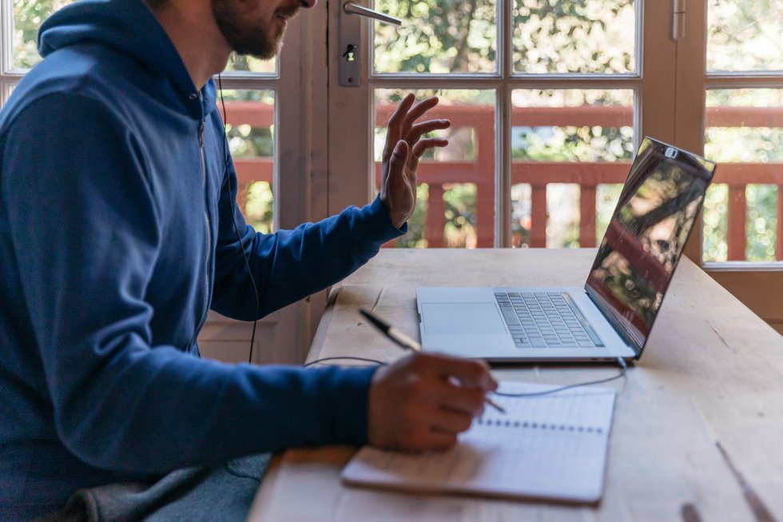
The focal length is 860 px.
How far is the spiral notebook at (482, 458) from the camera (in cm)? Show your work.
Opposite edges: (348, 462), (604, 480)
Physical size ≈ 22.1 cm
Size in the image = √((604 - 348)² + (480 - 462)²) = 257 px
Depth = focal length × physical size / size in the image = 860 × 22.1 / 257 = 74.0 cm
